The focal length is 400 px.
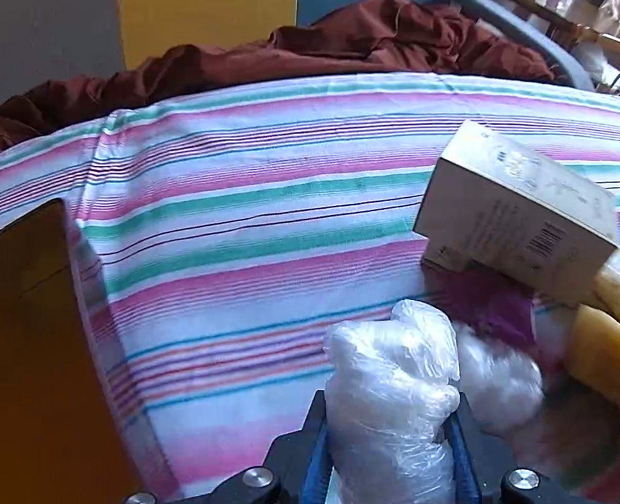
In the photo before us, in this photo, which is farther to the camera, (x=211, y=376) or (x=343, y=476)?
(x=211, y=376)

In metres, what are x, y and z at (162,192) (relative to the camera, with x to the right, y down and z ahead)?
(-0.107, -0.044, 0.268)

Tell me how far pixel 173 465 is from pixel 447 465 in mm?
128

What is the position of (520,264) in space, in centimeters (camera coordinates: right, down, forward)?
(10.7, 0.5, 18.1)

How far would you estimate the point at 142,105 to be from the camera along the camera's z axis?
1.173 feet

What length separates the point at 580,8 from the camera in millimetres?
834

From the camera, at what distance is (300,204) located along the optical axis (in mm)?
261

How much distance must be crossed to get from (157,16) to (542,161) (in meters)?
0.812

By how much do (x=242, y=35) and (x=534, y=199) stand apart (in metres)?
0.796

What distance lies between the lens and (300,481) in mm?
74

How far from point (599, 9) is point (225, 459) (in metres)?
1.713

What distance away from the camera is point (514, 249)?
0.584 ft

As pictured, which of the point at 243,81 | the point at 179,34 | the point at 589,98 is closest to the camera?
the point at 243,81

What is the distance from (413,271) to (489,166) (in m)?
0.083

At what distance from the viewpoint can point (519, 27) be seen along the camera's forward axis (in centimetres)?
61.4

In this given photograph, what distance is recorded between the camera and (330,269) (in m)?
0.228

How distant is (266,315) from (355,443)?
0.385 feet

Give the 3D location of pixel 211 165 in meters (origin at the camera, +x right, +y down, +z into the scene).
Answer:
(-0.074, -0.064, 0.285)

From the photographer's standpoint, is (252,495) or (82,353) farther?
(82,353)

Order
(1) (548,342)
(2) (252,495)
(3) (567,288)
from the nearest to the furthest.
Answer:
(2) (252,495)
(3) (567,288)
(1) (548,342)

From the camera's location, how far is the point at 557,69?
540 mm

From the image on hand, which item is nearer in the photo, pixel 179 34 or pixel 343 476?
pixel 343 476

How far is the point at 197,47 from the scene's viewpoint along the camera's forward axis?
352 mm
